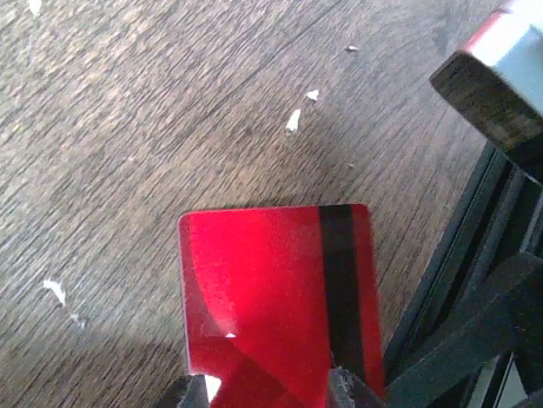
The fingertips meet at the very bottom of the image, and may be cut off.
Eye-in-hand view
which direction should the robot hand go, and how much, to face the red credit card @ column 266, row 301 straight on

0.0 centimetres to the left and 1.2 centimetres up

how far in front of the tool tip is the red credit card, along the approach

Roughly 2.0 centimetres

